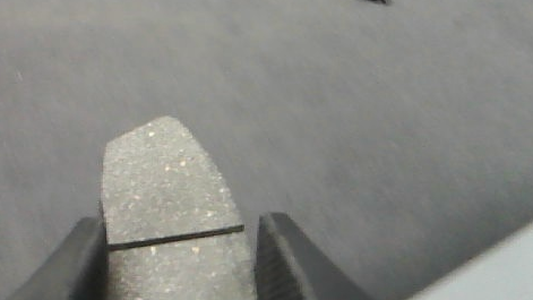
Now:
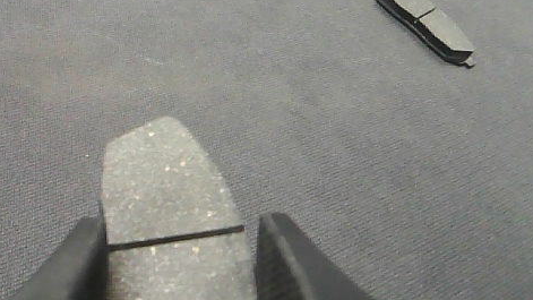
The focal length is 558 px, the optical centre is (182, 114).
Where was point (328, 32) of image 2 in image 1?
out of view
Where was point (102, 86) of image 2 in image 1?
[37, 18]
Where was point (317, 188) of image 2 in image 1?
[235, 105]
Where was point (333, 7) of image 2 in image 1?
out of view
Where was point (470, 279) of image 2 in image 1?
[370, 178]
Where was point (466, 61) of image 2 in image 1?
out of view
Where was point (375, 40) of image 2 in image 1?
out of view
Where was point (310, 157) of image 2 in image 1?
[231, 79]
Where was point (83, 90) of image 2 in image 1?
[18, 20]
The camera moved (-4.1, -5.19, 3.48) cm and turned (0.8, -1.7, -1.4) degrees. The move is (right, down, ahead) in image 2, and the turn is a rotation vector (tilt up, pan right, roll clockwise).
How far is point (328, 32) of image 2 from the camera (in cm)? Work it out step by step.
Same point in image 1: out of view, so can't triangulate
Estimated depth ≈ 49.8 cm
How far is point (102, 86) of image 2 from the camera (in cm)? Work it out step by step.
Same point in image 1: (37, 18)
Lens distortion: small
Corrected for the turn = (37, 18) rotated by (-0.8, 1.7, 1.4) degrees = (57, 23)
Shift in y = 23 − 86 = -63 px
Pixels from centre = 23 − 114 = -91 px
Depth = (focal length × move down − pixels from centre × move ahead) ÷ shift = (558 × (-5.19) − (-91) × 3.48) ÷ (-63) = (-2896.02 − (-316.68)) ÷ (-63) = -2579.34 ÷ (-63) = 40.9 cm
